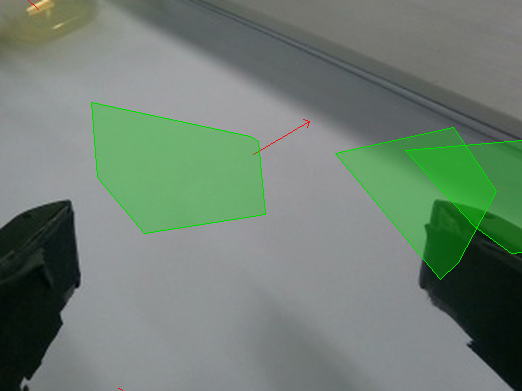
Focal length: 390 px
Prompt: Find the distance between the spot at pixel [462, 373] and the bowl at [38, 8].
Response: 34.9 cm

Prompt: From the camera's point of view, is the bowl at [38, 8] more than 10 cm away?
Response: yes

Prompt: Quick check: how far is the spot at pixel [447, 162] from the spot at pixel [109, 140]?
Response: 18.3 cm

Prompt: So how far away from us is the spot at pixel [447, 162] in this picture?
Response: 20.5 cm

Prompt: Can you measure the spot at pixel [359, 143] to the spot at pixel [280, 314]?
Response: 10.4 cm

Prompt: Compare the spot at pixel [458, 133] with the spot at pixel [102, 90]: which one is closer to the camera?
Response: the spot at pixel [458, 133]

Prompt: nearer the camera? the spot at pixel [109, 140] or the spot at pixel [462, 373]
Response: the spot at pixel [462, 373]

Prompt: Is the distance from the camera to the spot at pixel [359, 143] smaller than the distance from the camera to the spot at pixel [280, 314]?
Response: no

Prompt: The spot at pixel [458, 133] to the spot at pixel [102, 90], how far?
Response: 21.4 cm

